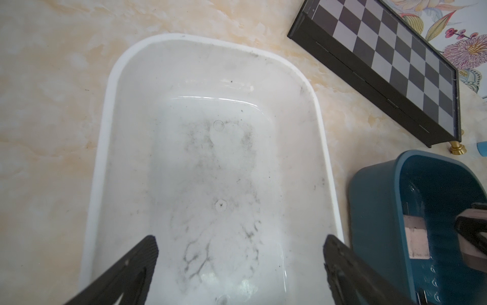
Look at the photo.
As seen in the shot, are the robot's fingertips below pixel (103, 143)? Yes.
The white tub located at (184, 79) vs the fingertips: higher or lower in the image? The white tub located at (184, 79) is higher in the image.
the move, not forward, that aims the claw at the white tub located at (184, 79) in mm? Roughly 56 millimetres to the left and 69 millimetres up.
